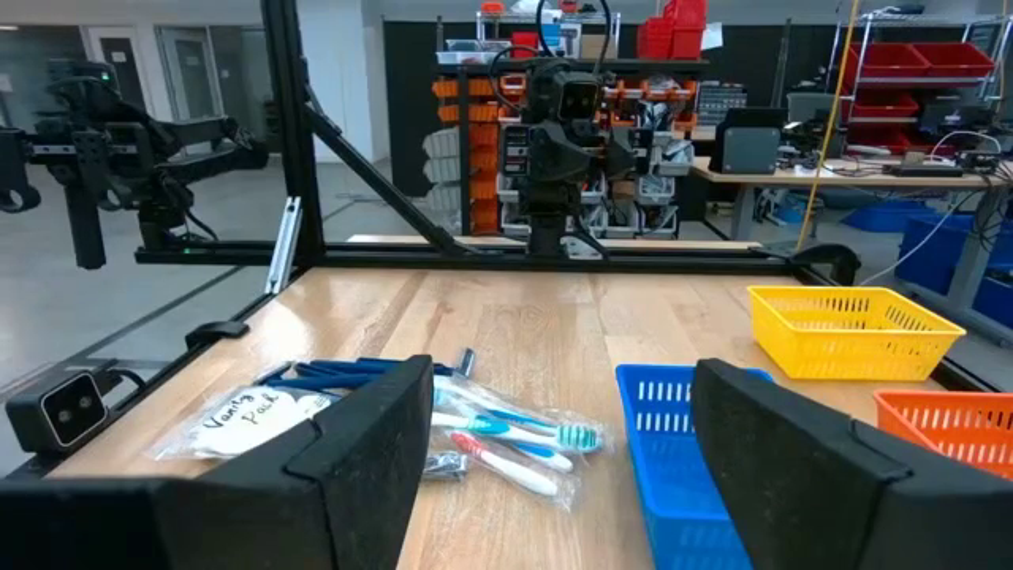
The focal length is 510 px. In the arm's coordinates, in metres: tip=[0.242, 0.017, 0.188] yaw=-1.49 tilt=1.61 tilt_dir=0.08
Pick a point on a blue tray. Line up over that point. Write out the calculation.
Blue tray: pixel (694, 540)
Where the gripper would land: below the image
Gap right in the image ≈ 0.081 m
Gap up in the image ≈ 0.107 m
Image right, in the arm's axes = (cos(yaw), sin(yaw)) = (cos(-1.49), sin(-1.49)) = (0.081, -0.997)
Image up, in the arm's axes = (-sin(yaw), cos(yaw)) = (0.997, 0.081)
Move = gap right * image right + gap up * image up = 0.081 * (0.081, -0.997) + 0.107 * (0.997, 0.081) = (0.113, -0.072) m
Target = tip + move = (0.242, 0.017) + (0.113, -0.072) = (0.355, -0.055) m
Length of the move = sqrt(0.113^2 + (-0.072)^2) = 0.134 m
Lined up before the move (within 0.02 m)? 0.134 >= 0.02, so no
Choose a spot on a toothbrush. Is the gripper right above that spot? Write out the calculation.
Toothbrush: pixel (512, 469)
Where the gripper would land: below the image
Gap right in the image ≈ -0.012 m
Gap up in the image ≈ 0.201 m
Image right, in the arm's axes = (cos(yaw), sin(yaw)) = (cos(-1.49), sin(-1.49)) = (0.081, -0.997)
Image up, in the arm's axes = (-sin(yaw), cos(yaw)) = (0.997, 0.081)
Move = gap right * image right + gap up * image up = -0.012 * (0.081, -0.997) + 0.201 * (0.997, 0.081) = (0.199, 0.028) m
Target = tip + move = (0.242, 0.017) + (0.199, 0.028) = (0.441, 0.045) m
Length of the move = sqrt(0.199^2 + 0.028^2) = 0.201 m
Lined up (within 0.02 m)? 0.201 >= 0.02, so no
